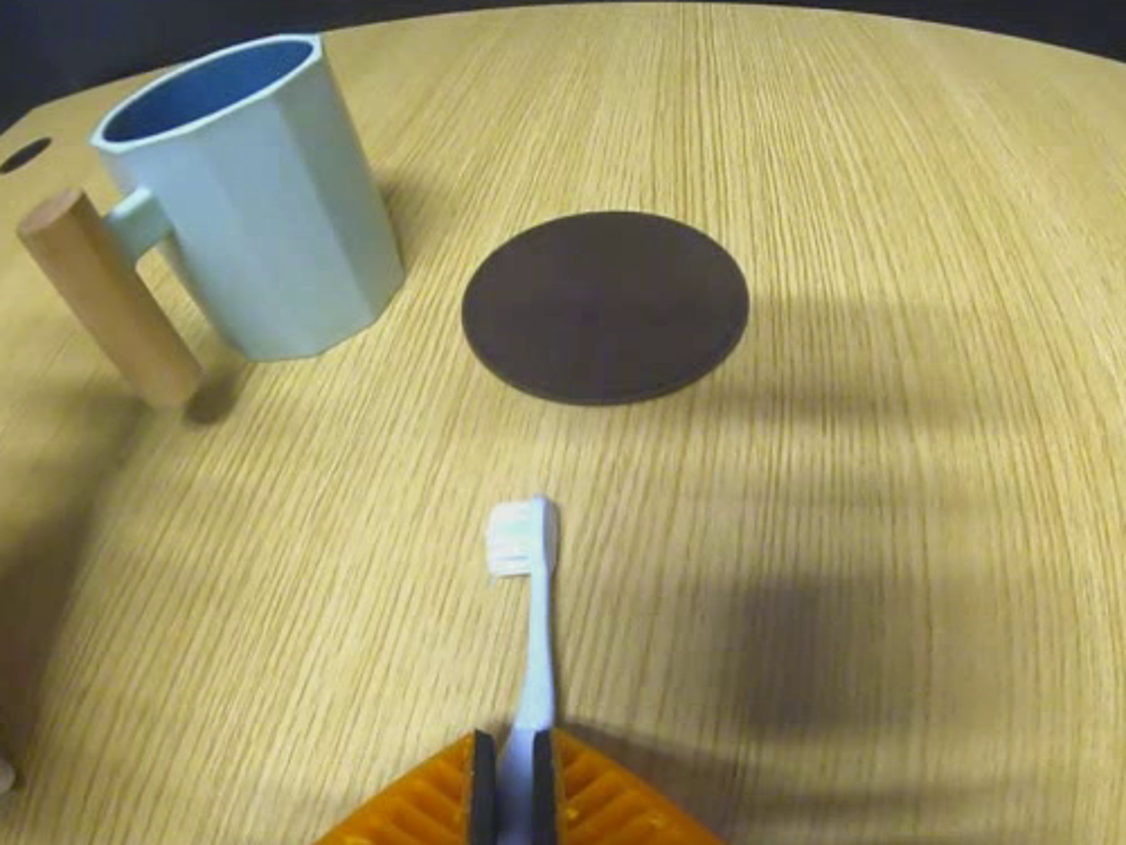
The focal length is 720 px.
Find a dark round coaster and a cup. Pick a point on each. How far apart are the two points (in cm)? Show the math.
Dark round coaster: pixel (611, 289), depth ≈ 21.2 cm
Cup: pixel (230, 143), depth ≈ 15.5 cm
Difference in the image plane ≈ 10.5 cm
Depth difference = 21.2 − 15.5 = 5.7 cm
Distance = √(difference in the image plane² + depth difference²) = √(10.5² + 5.7²) = 11.9 cm
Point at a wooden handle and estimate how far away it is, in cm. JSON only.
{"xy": [70, 239], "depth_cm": 14.0}
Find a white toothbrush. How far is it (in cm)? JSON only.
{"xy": [521, 526], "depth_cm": 16.7}
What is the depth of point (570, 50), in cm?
34.3
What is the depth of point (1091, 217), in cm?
20.0
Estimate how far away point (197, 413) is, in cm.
21.5
